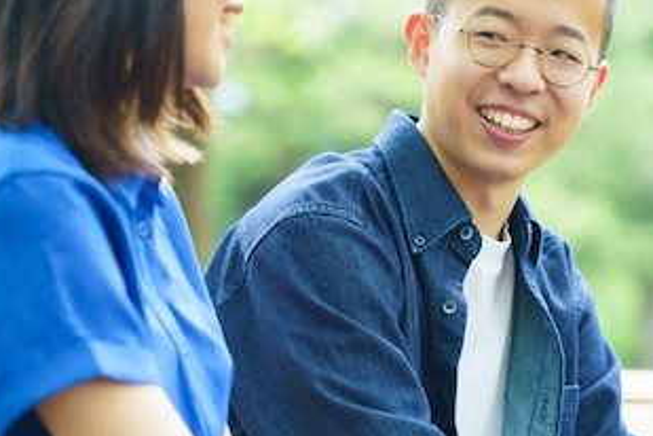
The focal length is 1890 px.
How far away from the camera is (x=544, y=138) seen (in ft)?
10.4

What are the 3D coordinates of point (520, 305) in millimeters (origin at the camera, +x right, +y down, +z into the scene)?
(328, 148, 3169)

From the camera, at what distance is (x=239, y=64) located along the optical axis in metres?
18.0

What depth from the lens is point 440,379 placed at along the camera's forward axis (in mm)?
3000

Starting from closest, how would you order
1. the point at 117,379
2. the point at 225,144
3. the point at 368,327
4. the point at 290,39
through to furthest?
the point at 117,379, the point at 368,327, the point at 290,39, the point at 225,144

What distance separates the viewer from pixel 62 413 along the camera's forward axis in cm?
187

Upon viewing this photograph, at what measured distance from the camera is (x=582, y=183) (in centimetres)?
2170

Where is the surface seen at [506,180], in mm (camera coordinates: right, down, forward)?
(304, -63, 3184)

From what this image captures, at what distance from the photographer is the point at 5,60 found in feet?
6.69

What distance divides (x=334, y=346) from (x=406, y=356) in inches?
5.7

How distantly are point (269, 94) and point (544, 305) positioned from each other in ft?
49.5

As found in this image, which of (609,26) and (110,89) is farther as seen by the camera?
(609,26)

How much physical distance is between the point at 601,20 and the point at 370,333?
79cm

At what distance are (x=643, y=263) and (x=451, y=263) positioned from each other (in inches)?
801

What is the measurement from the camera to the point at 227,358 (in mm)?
2226

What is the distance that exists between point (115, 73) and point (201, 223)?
596 cm

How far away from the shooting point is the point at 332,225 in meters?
2.88

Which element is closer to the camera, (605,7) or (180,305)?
(180,305)

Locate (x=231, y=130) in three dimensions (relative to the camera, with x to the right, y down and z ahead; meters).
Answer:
(-0.95, -0.88, 18.93)

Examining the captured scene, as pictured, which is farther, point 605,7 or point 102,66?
point 605,7

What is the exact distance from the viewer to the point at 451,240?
10.1ft

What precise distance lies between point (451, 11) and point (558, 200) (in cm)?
1758

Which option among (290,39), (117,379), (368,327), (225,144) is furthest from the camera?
(225,144)
